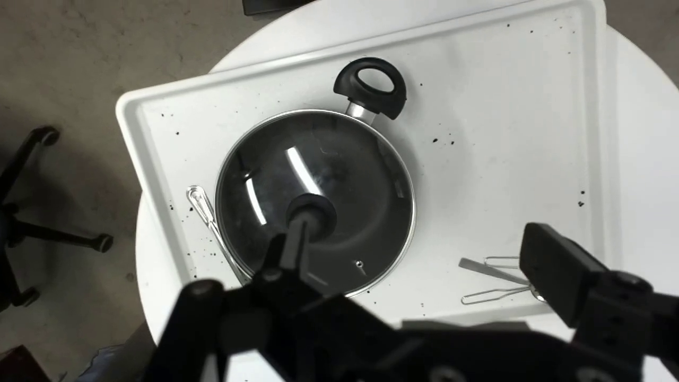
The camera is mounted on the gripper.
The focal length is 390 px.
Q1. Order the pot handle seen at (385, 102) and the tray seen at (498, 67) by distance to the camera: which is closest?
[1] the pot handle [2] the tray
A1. 1

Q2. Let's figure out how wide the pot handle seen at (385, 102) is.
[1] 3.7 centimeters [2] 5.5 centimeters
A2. 2

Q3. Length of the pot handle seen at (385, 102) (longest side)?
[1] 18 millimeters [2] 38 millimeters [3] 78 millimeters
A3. 3

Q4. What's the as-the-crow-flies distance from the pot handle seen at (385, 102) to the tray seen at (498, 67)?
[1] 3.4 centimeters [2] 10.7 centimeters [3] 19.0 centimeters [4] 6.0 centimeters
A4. 3

